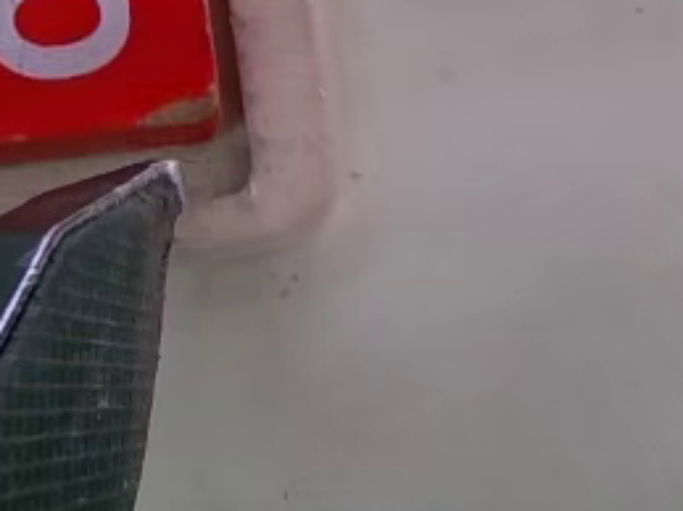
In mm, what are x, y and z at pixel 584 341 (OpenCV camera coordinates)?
(27, 9, 116)

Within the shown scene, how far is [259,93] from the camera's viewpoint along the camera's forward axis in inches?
4.62

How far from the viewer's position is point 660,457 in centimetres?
11.4

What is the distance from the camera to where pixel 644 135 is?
0.400 feet

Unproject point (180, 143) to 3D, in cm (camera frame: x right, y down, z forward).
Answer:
(-1.7, -1.2, 11.5)

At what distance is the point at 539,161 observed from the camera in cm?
12.0

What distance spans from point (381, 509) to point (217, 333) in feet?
0.082

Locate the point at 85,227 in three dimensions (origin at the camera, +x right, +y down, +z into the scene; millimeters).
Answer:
(-19, -2, 81)

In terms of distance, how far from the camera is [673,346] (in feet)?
0.383

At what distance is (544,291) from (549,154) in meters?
0.016

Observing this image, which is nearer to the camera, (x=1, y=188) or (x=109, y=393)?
(x=109, y=393)

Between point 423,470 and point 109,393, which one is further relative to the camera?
point 423,470

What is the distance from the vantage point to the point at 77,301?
7.9 cm

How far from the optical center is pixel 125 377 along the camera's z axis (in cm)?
8.8

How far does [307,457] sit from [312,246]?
0.87 inches

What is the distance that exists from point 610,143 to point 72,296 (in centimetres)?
6.9

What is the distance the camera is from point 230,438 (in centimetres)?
11.2

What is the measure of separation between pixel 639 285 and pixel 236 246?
4.6 centimetres

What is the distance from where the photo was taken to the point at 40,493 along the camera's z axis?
7.2 cm

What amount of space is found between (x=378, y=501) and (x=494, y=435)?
14 mm
